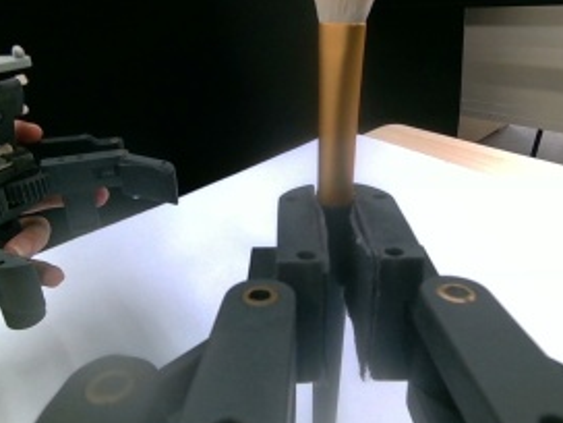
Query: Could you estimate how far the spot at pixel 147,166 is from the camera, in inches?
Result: ~10.3in.
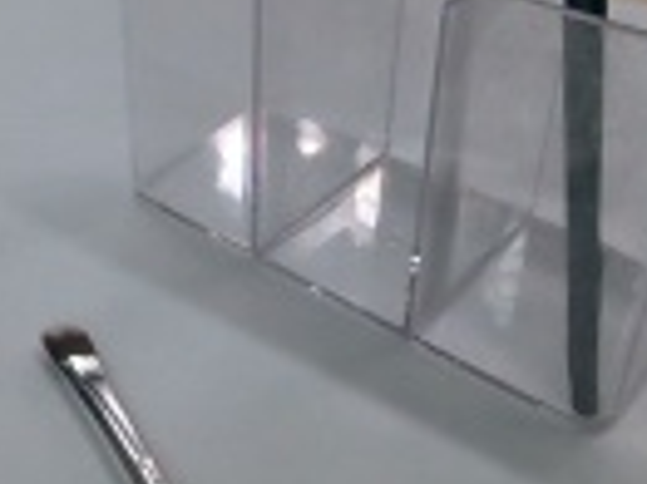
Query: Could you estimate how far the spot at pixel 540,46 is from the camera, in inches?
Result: ~7.2in.
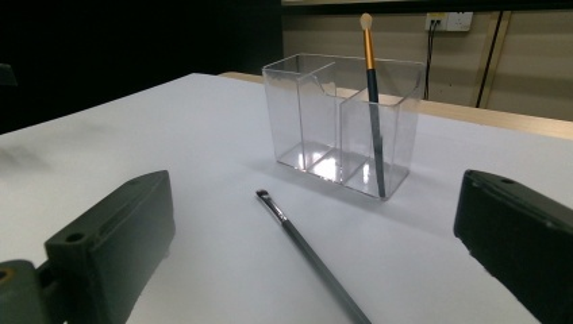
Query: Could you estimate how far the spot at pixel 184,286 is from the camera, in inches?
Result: ~7.8in.
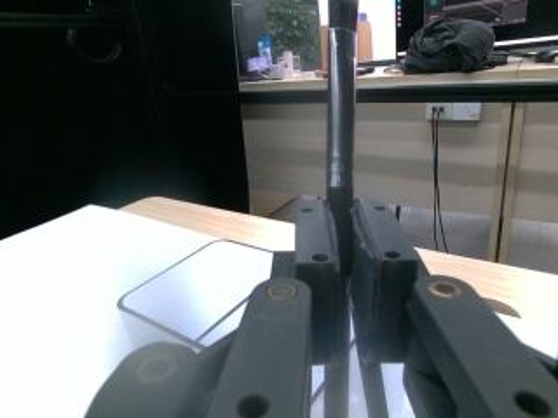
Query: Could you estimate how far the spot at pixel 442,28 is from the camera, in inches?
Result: ~47.0in.
